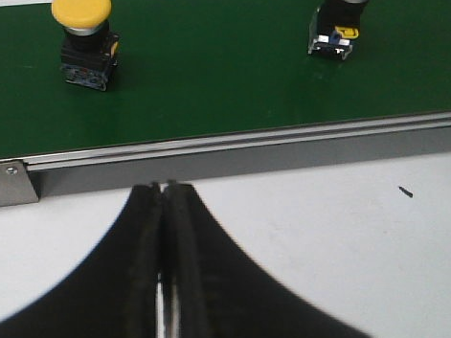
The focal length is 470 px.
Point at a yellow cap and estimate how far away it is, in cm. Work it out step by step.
Position in the image: (82, 5)
Edges: (52, 6), (110, 6)
Span in the image = 110 - 52 = 58 px
Real span: about 3.7 cm
Depth = focal length * real span / span in the image = 470 * 3.7 / 58 = 30.0 cm
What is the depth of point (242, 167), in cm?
40.0
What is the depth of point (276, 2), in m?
0.41
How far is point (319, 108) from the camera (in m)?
0.35
